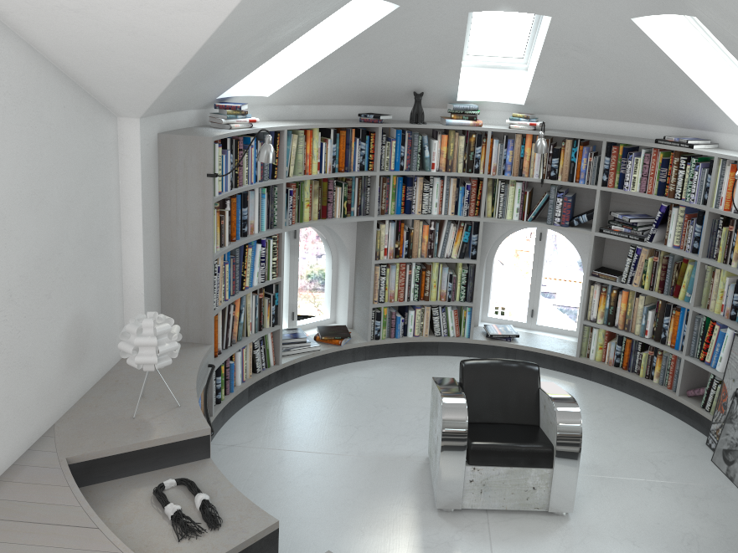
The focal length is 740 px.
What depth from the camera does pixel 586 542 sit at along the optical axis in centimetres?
424

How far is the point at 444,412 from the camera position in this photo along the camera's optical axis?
14.2 ft

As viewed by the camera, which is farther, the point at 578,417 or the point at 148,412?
the point at 578,417

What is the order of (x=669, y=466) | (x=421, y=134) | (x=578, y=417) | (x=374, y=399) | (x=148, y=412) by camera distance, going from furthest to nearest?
(x=421, y=134)
(x=374, y=399)
(x=669, y=466)
(x=578, y=417)
(x=148, y=412)

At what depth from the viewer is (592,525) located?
439 centimetres

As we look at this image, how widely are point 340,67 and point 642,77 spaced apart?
2.21m

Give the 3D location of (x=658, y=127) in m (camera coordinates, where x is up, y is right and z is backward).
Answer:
(1.20, 2.33, -5.85)

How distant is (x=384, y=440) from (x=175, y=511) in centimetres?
205

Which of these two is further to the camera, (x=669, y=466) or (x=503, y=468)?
(x=669, y=466)

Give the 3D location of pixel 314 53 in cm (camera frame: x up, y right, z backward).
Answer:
(158, -39, -519)

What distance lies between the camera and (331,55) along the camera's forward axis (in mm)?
5166

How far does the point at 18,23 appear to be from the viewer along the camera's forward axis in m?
3.08

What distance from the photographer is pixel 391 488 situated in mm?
4665

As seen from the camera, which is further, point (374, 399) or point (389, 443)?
point (374, 399)

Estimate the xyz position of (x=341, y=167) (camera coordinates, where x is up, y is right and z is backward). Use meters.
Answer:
(0.87, -0.22, -5.91)

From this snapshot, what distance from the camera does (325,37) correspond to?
5116mm

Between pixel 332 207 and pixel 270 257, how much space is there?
769mm

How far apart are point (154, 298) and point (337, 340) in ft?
6.42

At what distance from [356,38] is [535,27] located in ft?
4.92

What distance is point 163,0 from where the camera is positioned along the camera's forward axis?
2.75 m

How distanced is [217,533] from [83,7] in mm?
2279

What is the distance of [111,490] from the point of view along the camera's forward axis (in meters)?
3.63

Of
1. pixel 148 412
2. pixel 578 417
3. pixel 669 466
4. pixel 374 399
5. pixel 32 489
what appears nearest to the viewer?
pixel 32 489
